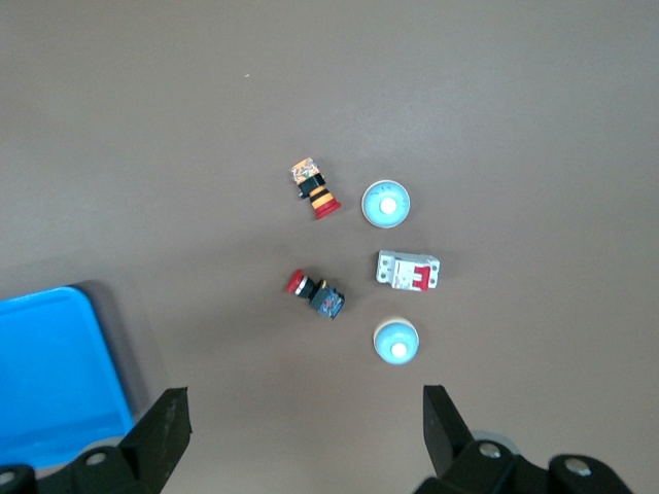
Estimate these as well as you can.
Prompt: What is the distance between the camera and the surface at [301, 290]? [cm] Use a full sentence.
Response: The surface at [301, 290] appears at a camera distance of 54.1 cm.

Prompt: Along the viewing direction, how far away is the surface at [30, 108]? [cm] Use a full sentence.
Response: The z-distance from the camera to the surface at [30, 108] is 53.9 cm.

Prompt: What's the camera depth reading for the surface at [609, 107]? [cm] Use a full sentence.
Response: The photo places the surface at [609, 107] at a depth of 51.0 cm.

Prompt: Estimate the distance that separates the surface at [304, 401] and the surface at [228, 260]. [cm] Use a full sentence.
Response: The estimated distance from the surface at [228, 260] to the surface at [304, 401] is 24.3 cm.

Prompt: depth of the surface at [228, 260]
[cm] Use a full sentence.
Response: Looking through the camera, the surface at [228, 260] is about 56.8 cm away.

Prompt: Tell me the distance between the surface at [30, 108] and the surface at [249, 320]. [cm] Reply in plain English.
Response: Straight-line distance, the surface at [30, 108] to the surface at [249, 320]: 41.8 cm.

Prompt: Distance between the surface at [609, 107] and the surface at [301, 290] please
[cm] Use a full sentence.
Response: From the surface at [609, 107] to the surface at [301, 290] it is 46.7 cm.

